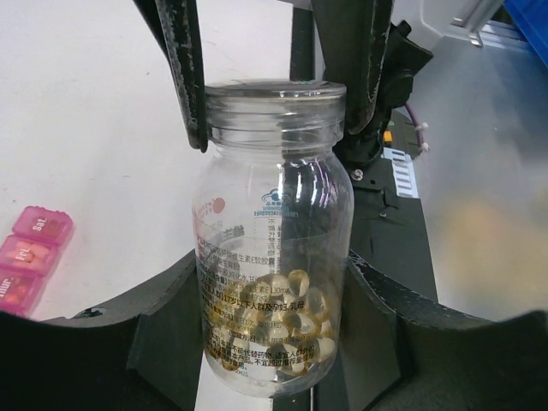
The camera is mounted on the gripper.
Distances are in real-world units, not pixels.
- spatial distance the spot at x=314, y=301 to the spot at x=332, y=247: 1.7 centimeters
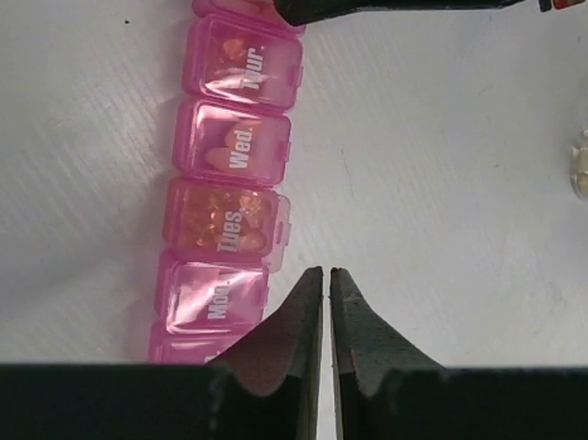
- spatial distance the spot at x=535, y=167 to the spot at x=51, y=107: 25.7 centimeters
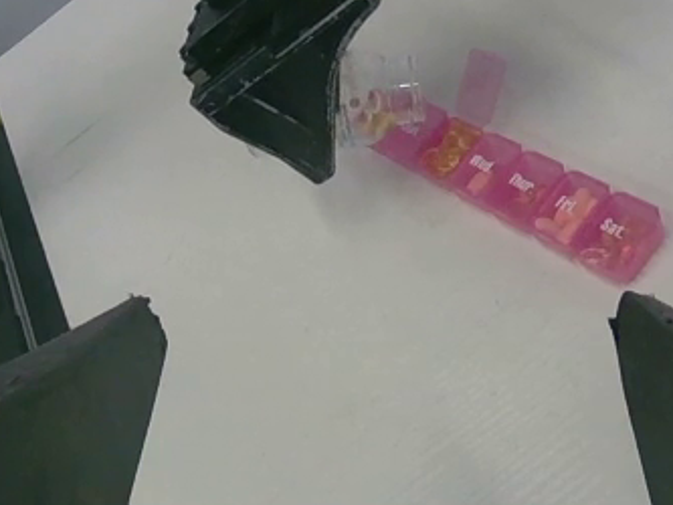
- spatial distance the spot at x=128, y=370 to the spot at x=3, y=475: 4.0 centimeters
